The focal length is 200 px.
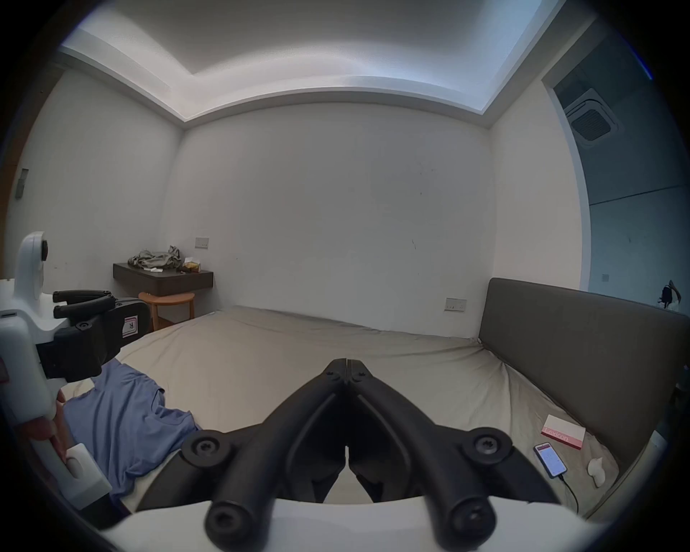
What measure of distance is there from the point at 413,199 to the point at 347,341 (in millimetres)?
1093

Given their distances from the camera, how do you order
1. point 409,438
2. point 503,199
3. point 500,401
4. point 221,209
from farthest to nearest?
1. point 221,209
2. point 503,199
3. point 500,401
4. point 409,438

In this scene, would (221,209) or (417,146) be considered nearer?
(417,146)

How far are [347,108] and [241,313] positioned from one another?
6.199 feet

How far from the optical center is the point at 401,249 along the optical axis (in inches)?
55.72

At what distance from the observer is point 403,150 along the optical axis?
135.7cm

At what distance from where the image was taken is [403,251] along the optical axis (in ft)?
4.640

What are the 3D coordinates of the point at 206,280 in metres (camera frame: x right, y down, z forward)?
(-1.192, 0.034, 1.499)

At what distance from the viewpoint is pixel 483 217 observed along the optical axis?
52.07 inches

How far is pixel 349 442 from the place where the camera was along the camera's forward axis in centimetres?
8.5

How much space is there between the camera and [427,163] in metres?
1.345

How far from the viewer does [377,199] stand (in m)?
1.409

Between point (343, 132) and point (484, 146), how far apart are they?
4.058 feet

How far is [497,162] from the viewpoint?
1220 mm

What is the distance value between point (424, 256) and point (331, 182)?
0.886 metres

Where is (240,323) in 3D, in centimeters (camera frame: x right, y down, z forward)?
(-67.3, 30.5, 119.5)

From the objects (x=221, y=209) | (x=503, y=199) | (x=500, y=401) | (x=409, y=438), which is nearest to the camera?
(x=409, y=438)

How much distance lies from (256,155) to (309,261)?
1078mm

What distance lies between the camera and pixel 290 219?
148.1 centimetres

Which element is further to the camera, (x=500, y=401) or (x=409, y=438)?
(x=500, y=401)

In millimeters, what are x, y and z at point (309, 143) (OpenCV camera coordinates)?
(-283, -1086, 1424)

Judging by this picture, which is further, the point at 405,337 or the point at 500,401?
the point at 405,337

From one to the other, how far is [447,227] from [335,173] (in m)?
0.934
